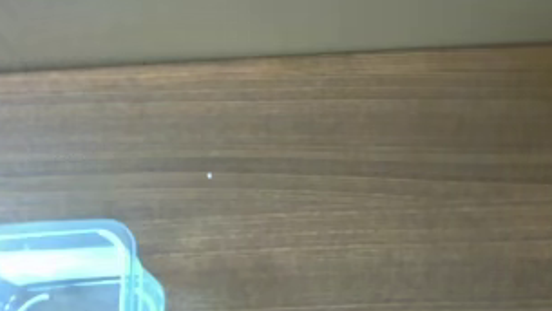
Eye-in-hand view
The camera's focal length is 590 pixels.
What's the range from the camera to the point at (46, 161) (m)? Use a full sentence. Seen from the camera, the point at (46, 161) lies at a depth of 0.495m.
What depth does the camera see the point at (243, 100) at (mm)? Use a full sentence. The point at (243, 100) has a depth from the camera of 499mm.
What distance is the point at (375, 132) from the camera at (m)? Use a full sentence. From the lens, the point at (375, 132) is about 0.474m away.
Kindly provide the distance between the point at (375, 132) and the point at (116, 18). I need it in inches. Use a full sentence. The distance separating the point at (375, 132) and the point at (116, 18) is roughly 8.6in.
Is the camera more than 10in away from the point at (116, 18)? yes
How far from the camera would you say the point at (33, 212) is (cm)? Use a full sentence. The point at (33, 212) is at a depth of 47.7cm.
